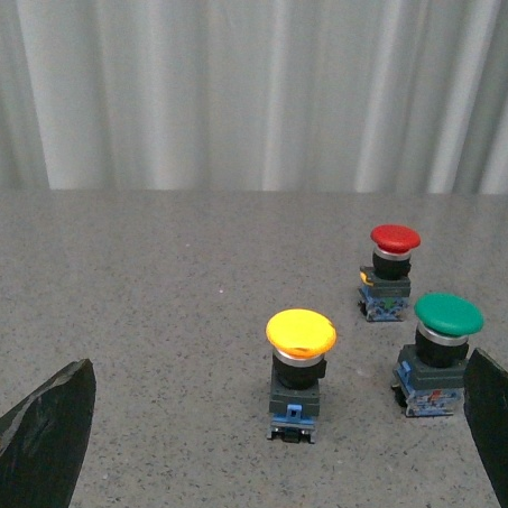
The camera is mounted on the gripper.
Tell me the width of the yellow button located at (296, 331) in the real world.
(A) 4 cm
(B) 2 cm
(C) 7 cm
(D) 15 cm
(A)
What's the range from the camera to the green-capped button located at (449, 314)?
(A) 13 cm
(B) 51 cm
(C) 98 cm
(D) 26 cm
(D)
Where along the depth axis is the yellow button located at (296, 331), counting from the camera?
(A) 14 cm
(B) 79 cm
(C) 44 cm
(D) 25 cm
(D)
